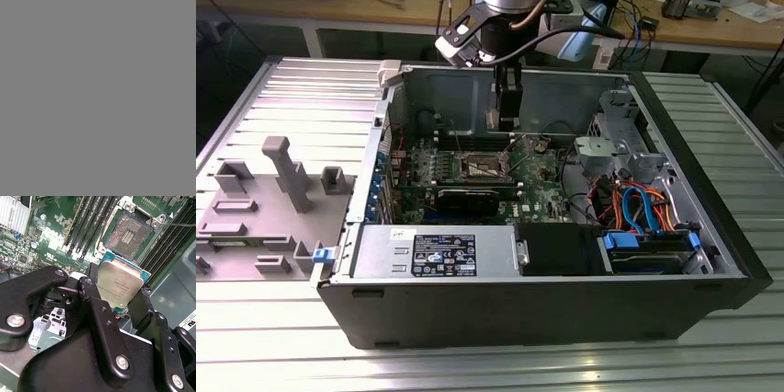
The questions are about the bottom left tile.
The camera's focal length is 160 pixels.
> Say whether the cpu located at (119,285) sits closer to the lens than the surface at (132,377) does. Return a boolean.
false
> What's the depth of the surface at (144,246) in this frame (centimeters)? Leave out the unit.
24.6
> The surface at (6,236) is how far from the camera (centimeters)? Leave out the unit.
25.1
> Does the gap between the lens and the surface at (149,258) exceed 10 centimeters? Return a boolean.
true
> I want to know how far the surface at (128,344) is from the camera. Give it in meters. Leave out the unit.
0.082
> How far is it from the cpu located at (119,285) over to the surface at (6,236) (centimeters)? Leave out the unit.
20.7
